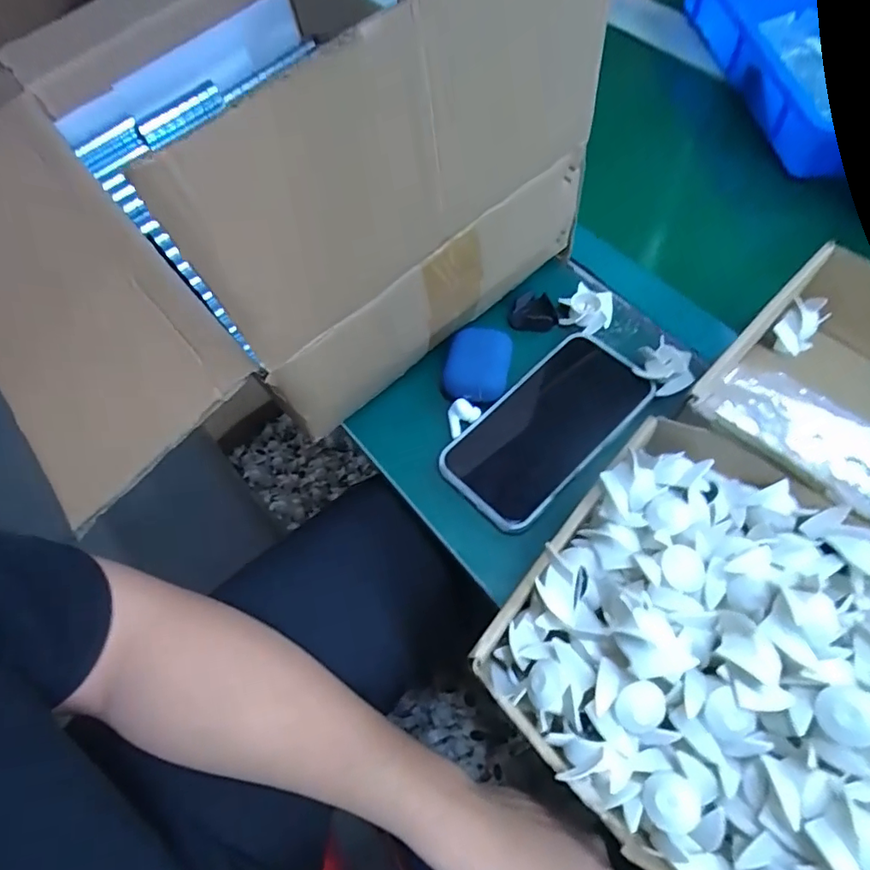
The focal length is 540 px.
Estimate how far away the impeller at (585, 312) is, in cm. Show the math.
Edges: (559, 305), (613, 305)
Actual span ≈ 4.6 cm
Span in pixels = 613 − 559 = 54 px
Depth = focal length × actual span / span in pixels = 540 × 4.6 / 54 = 46.0 cm
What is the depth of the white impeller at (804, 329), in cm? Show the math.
Edges: (819, 297), (784, 354)
Actual span ≈ 5.3 cm
Span in pixels = √((819 − 784)² + (354 − 297)²) = 67 px
Depth = focal length × actual span / span in pixels = 540 × 5.3 / 67 = 42.7 cm
